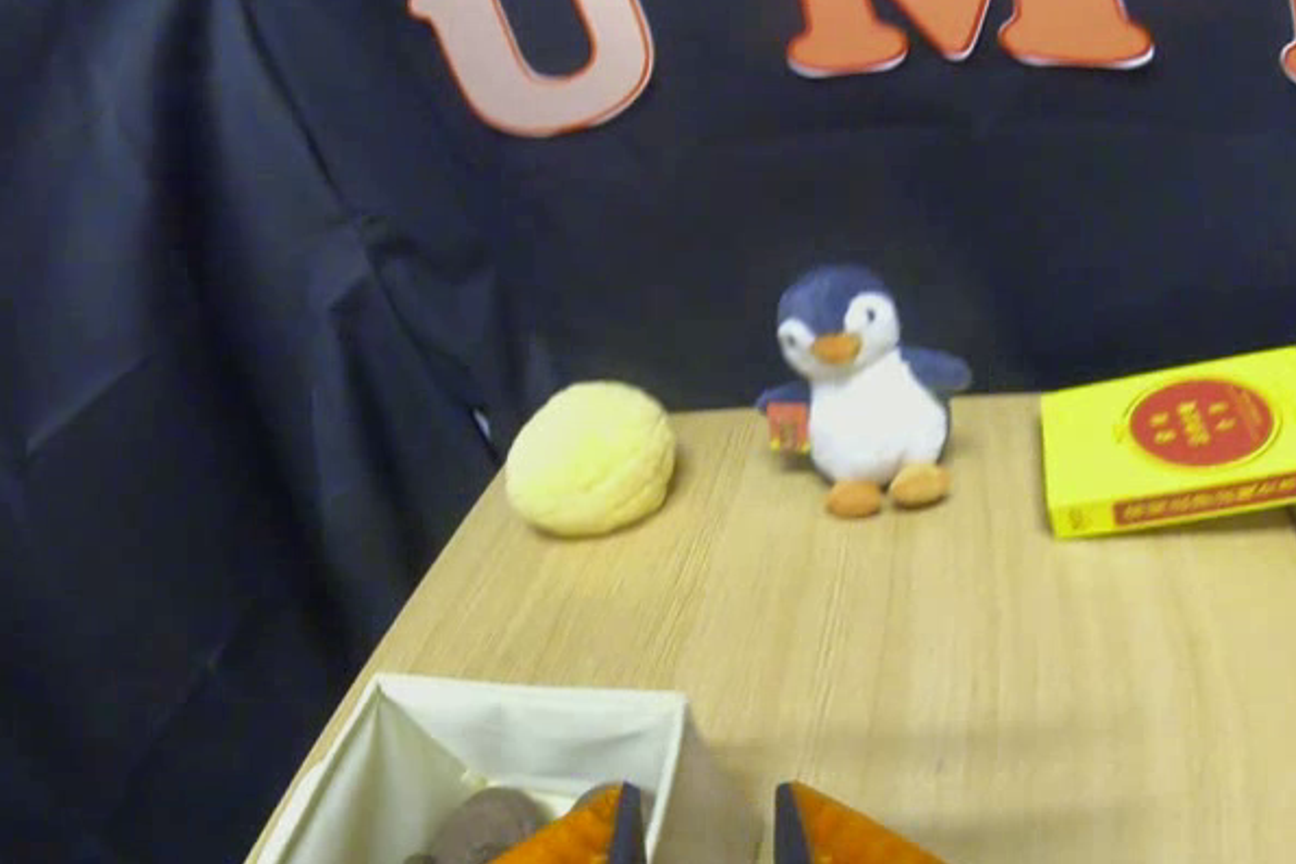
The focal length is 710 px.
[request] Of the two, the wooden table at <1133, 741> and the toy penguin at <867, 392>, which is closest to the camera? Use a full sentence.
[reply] Looking at the wooden table at <1133, 741> and the toy penguin at <867, 392>, what sits nearer the lens is the wooden table.
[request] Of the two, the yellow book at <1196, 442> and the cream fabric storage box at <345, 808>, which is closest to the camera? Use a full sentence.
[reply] Looking at the yellow book at <1196, 442> and the cream fabric storage box at <345, 808>, what sits nearer the lens is the cream fabric storage box.
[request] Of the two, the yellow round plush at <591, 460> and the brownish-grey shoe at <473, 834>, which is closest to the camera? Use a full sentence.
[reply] Looking at the yellow round plush at <591, 460> and the brownish-grey shoe at <473, 834>, what sits nearer the lens is the brownish-grey shoe.
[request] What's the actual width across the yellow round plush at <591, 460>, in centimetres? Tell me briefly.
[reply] The yellow round plush at <591, 460> is roughly 16.2 centimetres across.
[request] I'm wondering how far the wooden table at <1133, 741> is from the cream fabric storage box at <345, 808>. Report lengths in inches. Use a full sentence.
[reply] Measured in 3D, the distance from the cream fabric storage box at <345, 808> to the wooden table at <1133, 741> is 18.5 inches.
